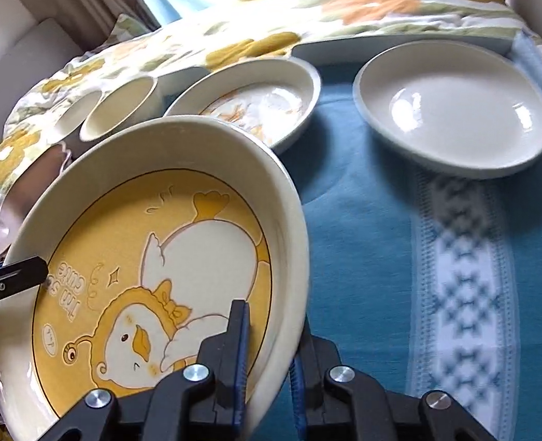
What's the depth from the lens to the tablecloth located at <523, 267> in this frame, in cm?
It's about 15.9 cm away.

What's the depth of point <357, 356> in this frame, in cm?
It's about 17.1 cm away.

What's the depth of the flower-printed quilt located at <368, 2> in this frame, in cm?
It's about 73.5 cm away.

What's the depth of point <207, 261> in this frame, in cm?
It's about 14.8 cm away.

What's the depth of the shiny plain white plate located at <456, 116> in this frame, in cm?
It's about 23.8 cm away.

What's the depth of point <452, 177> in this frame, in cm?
It's about 21.1 cm away.

